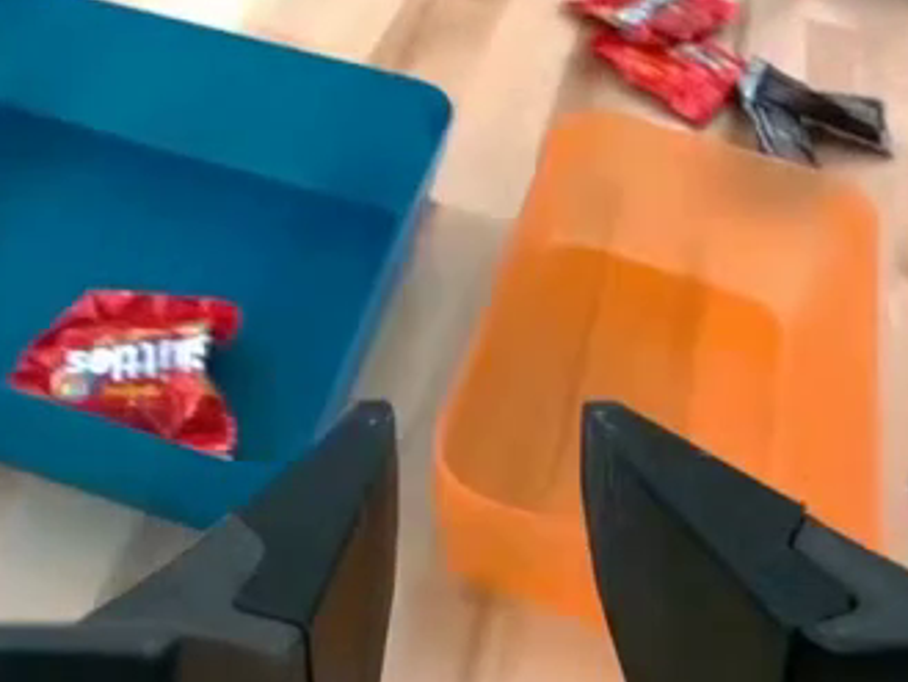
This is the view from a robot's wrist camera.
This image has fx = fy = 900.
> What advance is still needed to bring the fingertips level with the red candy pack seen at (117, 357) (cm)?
19.4 centimeters
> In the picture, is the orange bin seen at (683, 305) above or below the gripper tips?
Above
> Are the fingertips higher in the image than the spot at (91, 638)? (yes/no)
Yes
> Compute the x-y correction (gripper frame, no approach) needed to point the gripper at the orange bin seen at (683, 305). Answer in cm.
Right 10.5 centimeters, down 8.4 centimeters
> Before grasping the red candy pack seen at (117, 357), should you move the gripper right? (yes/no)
No
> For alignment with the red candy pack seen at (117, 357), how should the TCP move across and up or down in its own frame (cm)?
Left 11.6 centimeters, down 7.9 centimeters
